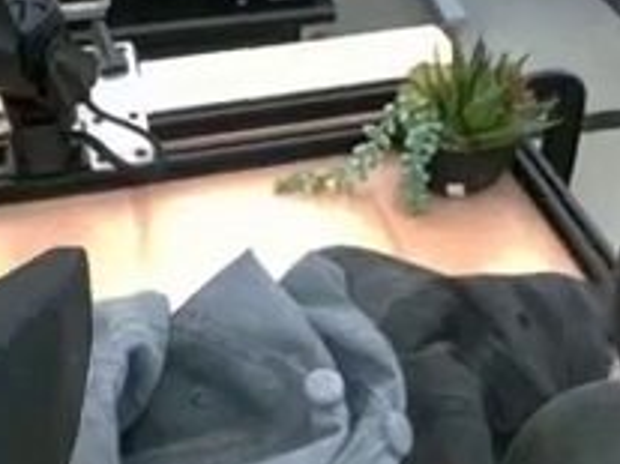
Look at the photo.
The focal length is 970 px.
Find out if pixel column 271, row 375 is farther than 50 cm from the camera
no
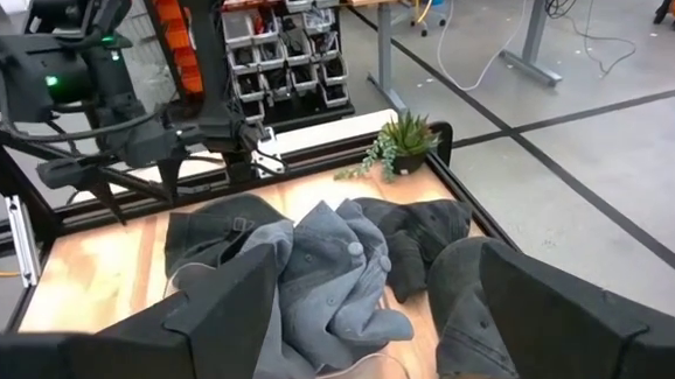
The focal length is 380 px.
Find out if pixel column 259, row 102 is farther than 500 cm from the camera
no
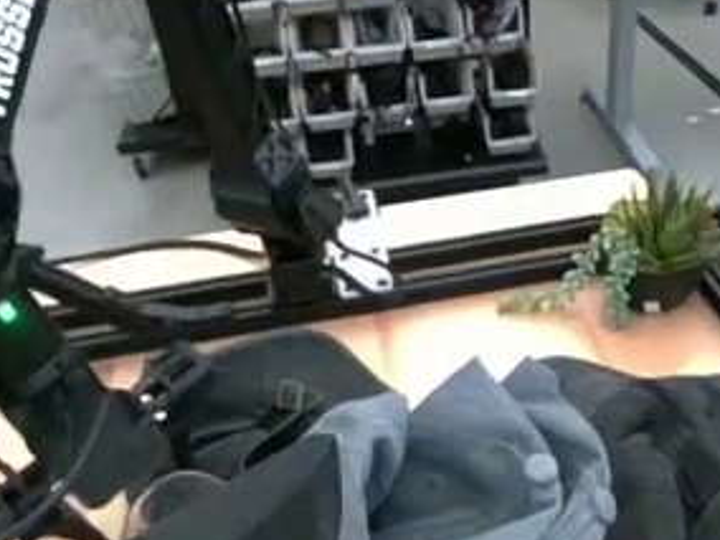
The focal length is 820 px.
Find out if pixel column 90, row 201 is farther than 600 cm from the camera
no
